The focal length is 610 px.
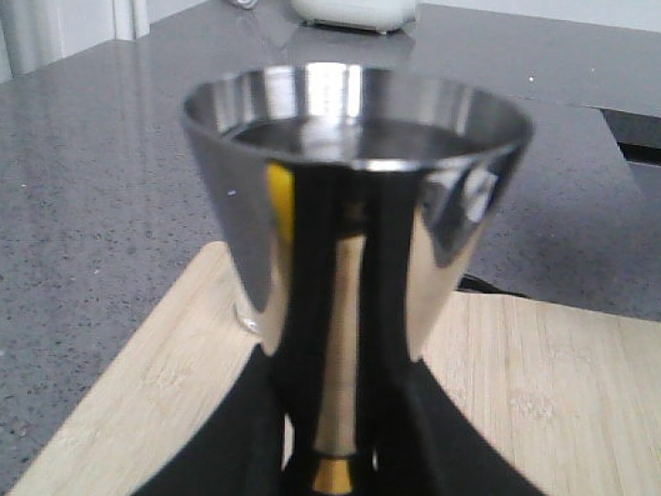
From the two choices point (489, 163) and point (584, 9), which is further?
point (584, 9)

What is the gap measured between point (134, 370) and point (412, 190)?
0.24 metres

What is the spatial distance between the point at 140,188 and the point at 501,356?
0.971 ft

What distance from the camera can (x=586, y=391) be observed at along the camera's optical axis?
0.29m

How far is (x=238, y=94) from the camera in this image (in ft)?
0.32

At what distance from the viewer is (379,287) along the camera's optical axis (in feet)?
0.25

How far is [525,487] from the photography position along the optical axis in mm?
71

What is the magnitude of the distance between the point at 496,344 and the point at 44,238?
0.28m

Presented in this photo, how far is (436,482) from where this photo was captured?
72 mm

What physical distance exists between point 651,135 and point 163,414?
69.2cm

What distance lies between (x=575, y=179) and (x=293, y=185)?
53.6cm

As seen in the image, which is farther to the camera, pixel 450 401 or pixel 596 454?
pixel 596 454

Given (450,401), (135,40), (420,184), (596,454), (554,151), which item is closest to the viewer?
(420,184)

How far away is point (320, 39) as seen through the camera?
913 millimetres

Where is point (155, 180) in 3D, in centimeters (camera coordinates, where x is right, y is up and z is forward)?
(-13.6, 5.3, 48.1)

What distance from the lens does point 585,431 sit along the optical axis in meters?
0.27

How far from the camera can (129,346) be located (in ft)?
0.97

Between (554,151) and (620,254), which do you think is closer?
(620,254)

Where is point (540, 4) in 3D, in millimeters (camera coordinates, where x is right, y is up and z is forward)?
(421, 489, 1216)

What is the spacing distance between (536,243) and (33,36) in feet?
1.89

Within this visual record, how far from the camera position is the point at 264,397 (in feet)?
0.29

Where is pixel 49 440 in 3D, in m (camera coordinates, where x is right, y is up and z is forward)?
(-0.119, -0.081, 0.269)

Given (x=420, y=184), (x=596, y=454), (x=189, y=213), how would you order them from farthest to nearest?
(x=189, y=213) > (x=596, y=454) > (x=420, y=184)
